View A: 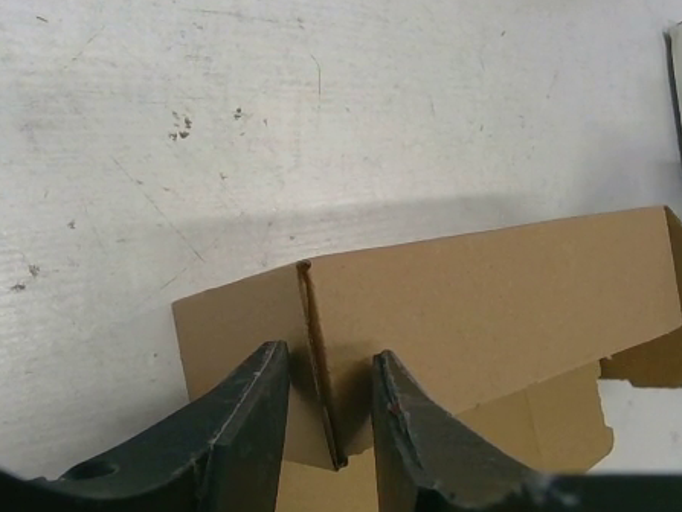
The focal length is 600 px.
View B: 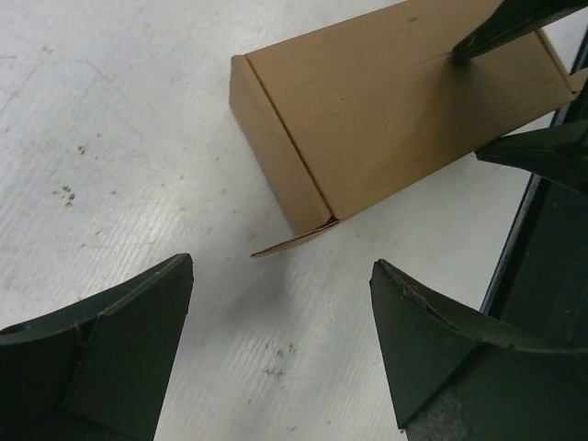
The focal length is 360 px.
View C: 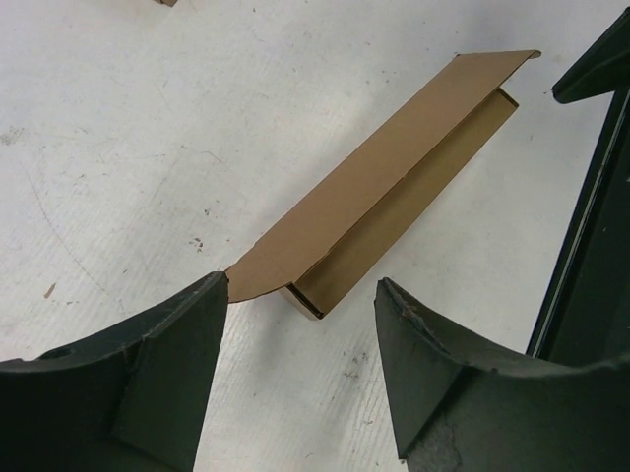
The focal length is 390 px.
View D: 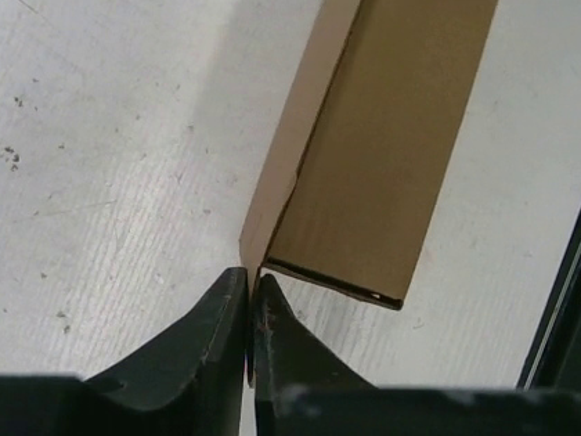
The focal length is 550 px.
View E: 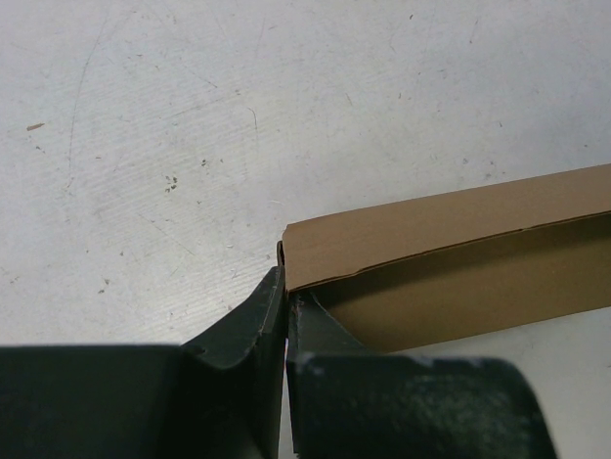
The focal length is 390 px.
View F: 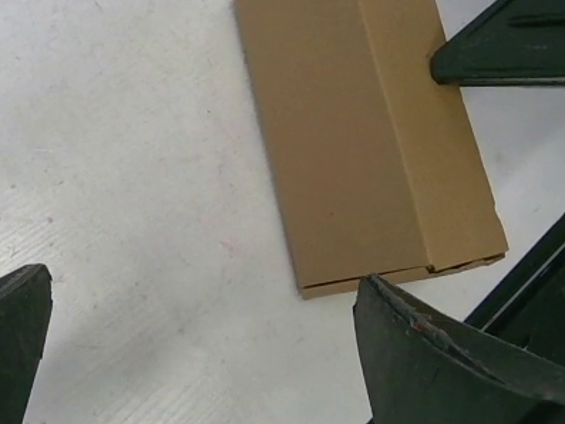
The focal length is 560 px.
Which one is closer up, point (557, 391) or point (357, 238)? point (557, 391)
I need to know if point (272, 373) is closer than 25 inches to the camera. yes
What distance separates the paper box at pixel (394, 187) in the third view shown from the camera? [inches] 7.6 inches
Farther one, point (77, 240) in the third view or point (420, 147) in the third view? point (77, 240) in the third view
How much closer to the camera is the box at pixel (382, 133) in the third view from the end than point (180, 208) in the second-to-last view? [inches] 2.7 inches
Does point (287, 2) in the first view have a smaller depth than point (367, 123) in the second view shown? no
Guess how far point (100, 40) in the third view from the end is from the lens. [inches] 9.8 inches
